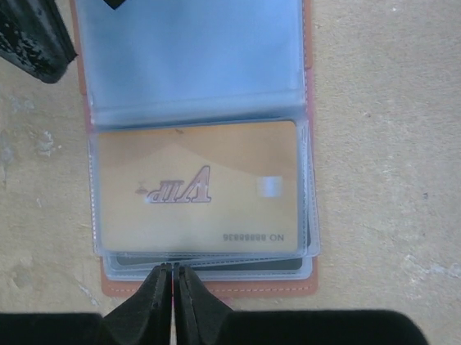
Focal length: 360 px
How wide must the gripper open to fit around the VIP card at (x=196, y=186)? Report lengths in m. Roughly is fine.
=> roughly 0.05 metres
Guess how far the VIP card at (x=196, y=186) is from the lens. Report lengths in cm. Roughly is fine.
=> About 15 centimetres from the camera.
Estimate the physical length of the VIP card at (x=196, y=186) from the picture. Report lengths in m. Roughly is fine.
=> Probably 0.09 metres.
